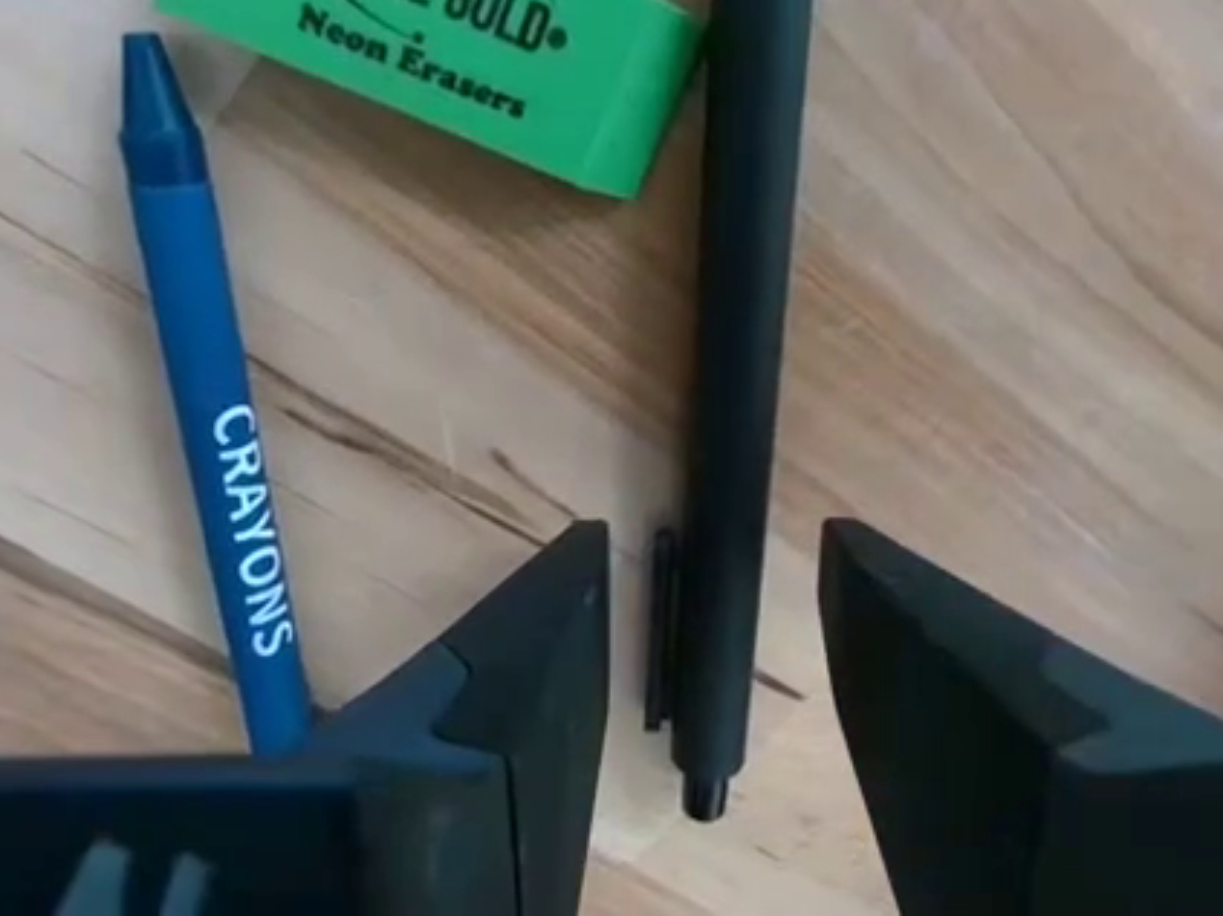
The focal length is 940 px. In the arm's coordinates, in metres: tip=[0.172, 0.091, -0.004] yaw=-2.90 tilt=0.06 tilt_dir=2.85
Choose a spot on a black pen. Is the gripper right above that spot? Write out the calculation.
Black pen: pixel (709, 564)
Going straight down, the gripper lands at: (722, 534)
Offset right in the picture ≈ -0.002 m
Offset up in the picture ≈ -0.004 m
Picture right, in the arm's axes = (cos(yaw), sin(yaw)) = (cos(-2.90), sin(-2.90)) = (-0.971, -0.239)
Picture up, in the arm's axes = (-sin(yaw), cos(yaw)) = (0.239, -0.971)
Move = offset right * picture right + offset up * picture up = -0.002 * (-0.971, -0.239) + (-0.004) * (0.239, -0.971) = (0.001, 0.004) m
Target = tip + move = (0.172, 0.091) + (0.001, 0.004) = (0.173, 0.095) m
Distance to move = sqrt(0.001^2 + 0.004^2) = 0.004 m
Lined up (within 0.02 m)? 0.004 < 0.02, so yes
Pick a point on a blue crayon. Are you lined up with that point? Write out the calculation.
Blue crayon: pixel (163, 140)
Going straight down, the gripper lands at: (722, 534)
Offset right in the picture ≈ -0.057 m
Offset up in the picture ≈ 0.048 m
Picture right, in the arm's axes = (cos(yaw), sin(yaw)) = (cos(-2.90), sin(-2.90)) = (-0.971, -0.239)
Picture up, in the arm's axes = (-sin(yaw), cos(yaw)) = (0.239, -0.971)
Move = offset right * picture right + offset up * picture up = -0.057 * (-0.971, -0.239) + 0.048 * (0.239, -0.971) = (0.067, -0.033) m
Target = tip + move = (0.172, 0.091) + (0.067, -0.033) = (0.239, 0.058) m
Distance to move = sqrt(0.067^2 + (-0.033)^2) = 0.075 m
Lined up (within 0.02 m)? 0.075 >= 0.02, so no
